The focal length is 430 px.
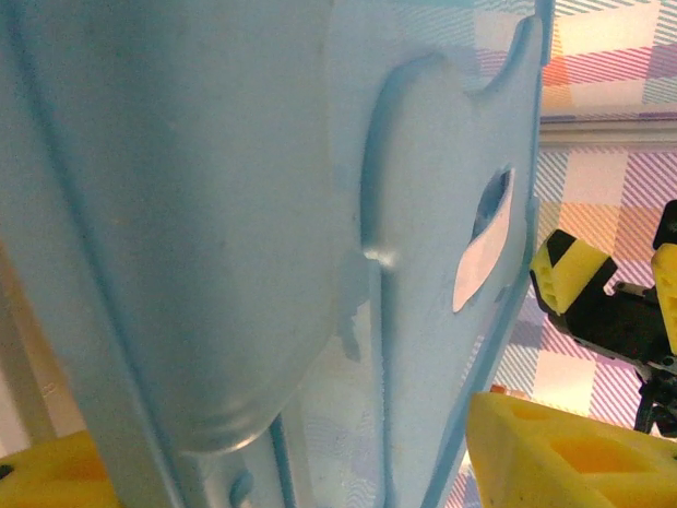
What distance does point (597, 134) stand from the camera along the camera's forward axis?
28.03 inches

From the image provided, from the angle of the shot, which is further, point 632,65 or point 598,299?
point 632,65

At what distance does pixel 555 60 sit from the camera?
52.9cm

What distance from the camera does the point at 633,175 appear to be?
0.70m

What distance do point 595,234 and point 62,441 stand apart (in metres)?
0.82

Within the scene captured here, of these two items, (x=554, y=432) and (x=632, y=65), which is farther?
(x=632, y=65)

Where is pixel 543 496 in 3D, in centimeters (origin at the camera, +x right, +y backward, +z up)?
(2.9, -6.1, -3.5)

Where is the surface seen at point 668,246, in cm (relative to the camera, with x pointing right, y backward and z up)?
(18.1, -23.4, 0.4)

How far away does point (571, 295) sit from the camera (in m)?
0.32

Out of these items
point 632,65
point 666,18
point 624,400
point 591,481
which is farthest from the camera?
point 624,400

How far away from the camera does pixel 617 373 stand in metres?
0.70

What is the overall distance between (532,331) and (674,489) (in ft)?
2.57

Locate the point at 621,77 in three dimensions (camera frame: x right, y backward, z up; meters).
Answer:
(0.365, -0.549, 0.228)

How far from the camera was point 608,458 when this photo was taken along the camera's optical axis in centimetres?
6.9

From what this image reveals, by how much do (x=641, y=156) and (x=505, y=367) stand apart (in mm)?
424

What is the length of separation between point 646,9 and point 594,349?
33.9cm

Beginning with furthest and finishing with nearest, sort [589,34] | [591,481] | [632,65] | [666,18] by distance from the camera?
[632,65] > [589,34] > [666,18] > [591,481]

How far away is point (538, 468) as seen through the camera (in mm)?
63

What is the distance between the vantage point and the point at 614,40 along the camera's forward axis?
18.56 inches

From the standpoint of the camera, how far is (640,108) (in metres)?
0.64

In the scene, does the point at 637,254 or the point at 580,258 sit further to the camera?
the point at 637,254

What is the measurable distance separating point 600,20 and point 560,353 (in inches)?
20.75
